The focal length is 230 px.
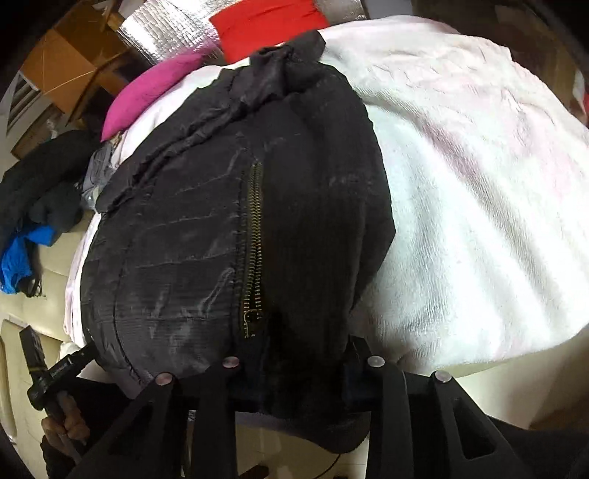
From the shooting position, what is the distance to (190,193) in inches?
7.91

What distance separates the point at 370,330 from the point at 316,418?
5.1 cm

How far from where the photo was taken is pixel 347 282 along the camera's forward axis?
4.00 inches

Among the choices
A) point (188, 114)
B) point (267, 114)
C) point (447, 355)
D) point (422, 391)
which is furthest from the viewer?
point (188, 114)

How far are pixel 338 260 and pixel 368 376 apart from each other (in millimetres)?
55

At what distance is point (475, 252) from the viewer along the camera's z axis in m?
0.091

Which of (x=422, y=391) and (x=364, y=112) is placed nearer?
(x=422, y=391)

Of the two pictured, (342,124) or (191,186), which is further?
(191,186)

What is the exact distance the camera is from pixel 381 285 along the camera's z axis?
109 mm

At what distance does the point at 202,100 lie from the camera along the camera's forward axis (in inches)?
8.63

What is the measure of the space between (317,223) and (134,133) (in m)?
0.861

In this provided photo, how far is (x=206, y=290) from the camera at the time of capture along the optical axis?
0.147 m

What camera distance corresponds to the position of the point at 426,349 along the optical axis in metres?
0.089

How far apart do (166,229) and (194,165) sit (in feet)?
0.257

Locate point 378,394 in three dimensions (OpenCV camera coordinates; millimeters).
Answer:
(26, 44, 61)

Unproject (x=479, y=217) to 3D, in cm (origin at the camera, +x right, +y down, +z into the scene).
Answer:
(10.1, -2.3, 9.5)

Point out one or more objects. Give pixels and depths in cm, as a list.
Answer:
- zipper (254, 251): 13.6 cm
- jacket (206, 235): 16.9 cm

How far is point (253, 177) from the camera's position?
0.168 metres
